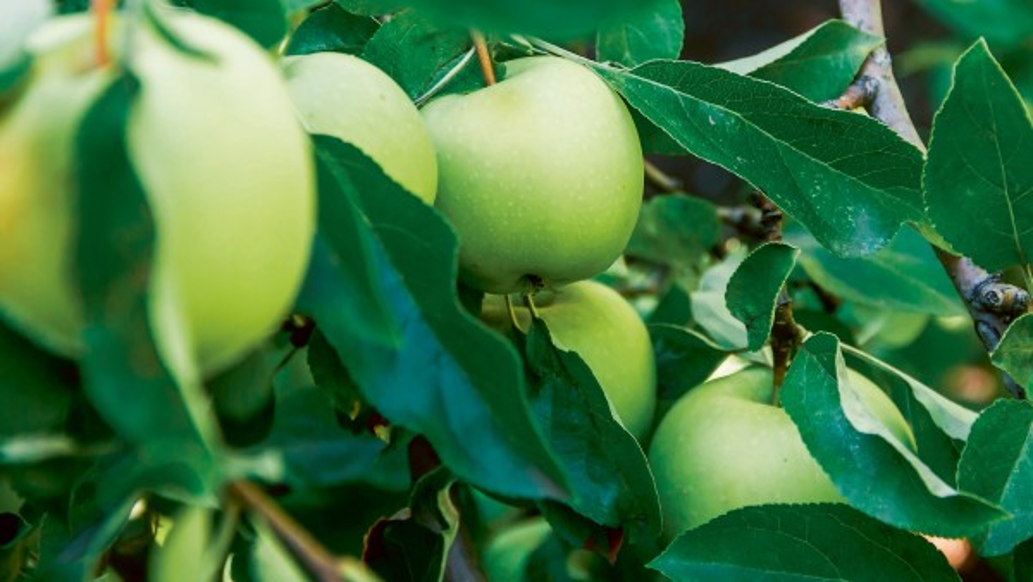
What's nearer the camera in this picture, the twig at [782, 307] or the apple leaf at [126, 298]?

apple leaf

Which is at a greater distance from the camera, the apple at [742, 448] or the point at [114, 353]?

apple at [742, 448]

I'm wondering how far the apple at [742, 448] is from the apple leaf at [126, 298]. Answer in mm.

259

